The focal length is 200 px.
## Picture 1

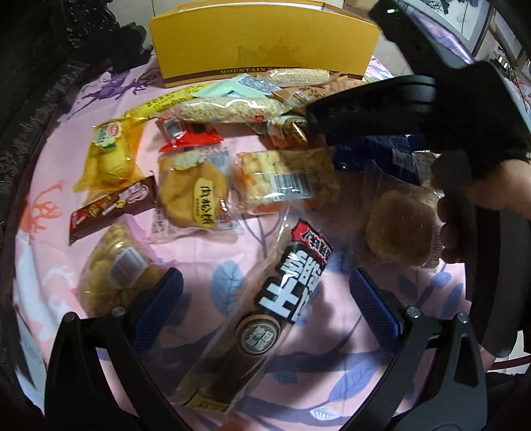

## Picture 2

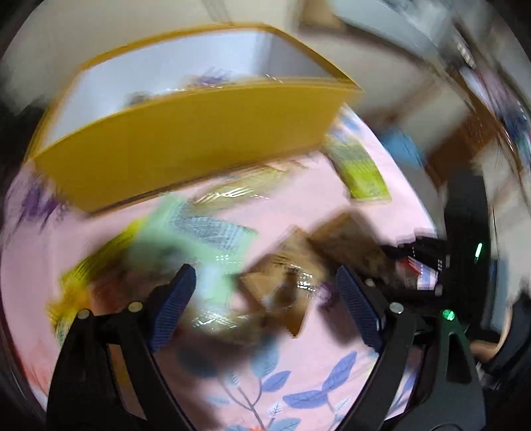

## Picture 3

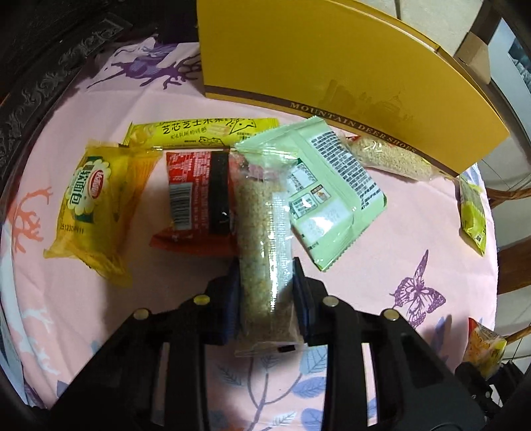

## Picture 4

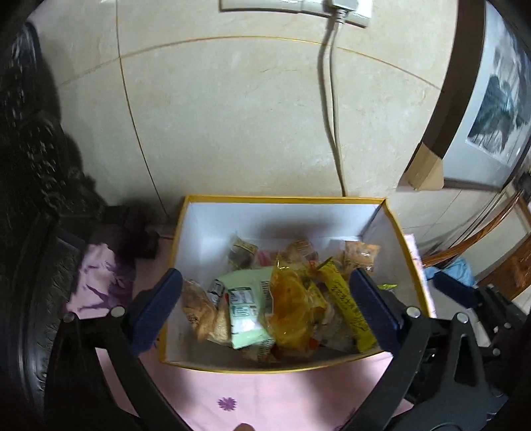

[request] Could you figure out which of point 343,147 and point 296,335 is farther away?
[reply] point 343,147
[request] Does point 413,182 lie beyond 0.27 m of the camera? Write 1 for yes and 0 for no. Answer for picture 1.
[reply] 0
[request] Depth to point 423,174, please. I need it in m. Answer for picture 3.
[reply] 0.15 m
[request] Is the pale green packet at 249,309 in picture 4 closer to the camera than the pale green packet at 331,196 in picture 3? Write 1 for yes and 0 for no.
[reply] 0
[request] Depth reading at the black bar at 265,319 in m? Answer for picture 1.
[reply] 0.10 m
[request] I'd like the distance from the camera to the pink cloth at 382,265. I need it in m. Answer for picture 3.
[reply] 0.13 m
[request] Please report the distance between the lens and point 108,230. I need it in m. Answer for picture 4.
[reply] 0.25 m
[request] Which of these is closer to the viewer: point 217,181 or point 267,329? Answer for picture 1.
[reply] point 267,329
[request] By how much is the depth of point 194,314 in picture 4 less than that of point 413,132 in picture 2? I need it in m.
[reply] 0.45 m
